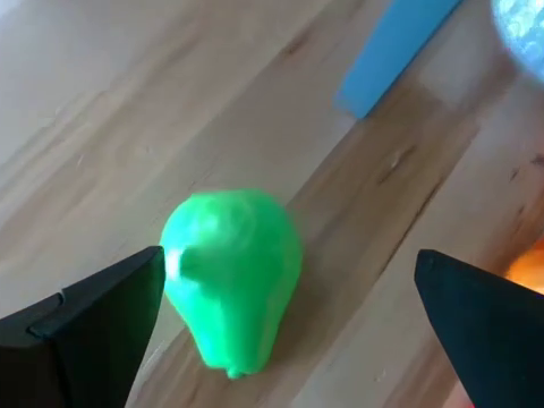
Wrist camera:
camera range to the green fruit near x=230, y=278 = 4.4 in
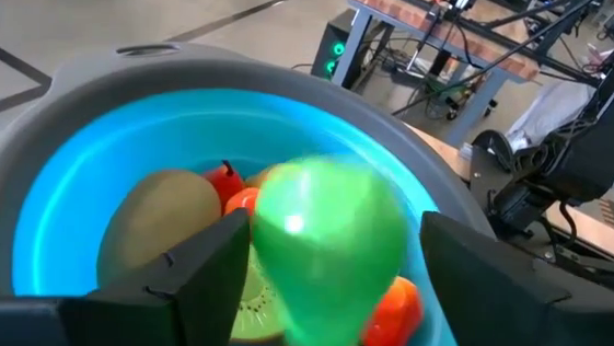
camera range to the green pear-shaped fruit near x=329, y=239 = 3.9 in
